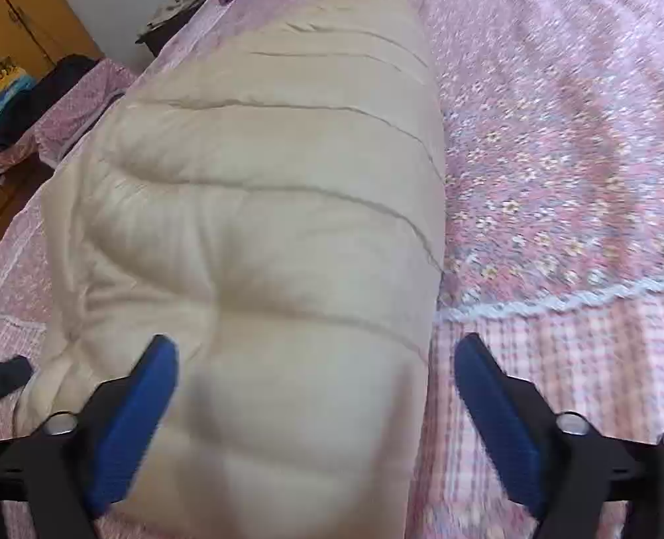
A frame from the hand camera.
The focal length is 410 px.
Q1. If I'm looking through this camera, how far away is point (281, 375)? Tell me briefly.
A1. The camera is separated from point (281, 375) by 0.13 m.

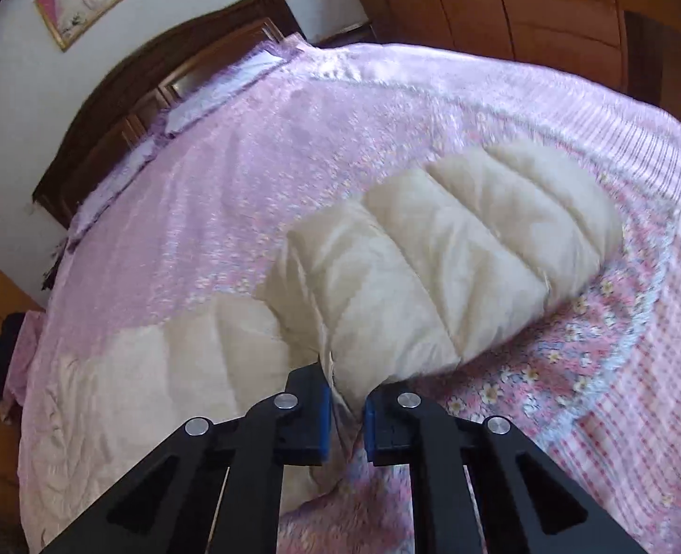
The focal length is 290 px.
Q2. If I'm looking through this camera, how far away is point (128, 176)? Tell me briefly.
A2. The camera is separated from point (128, 176) by 1.03 m.

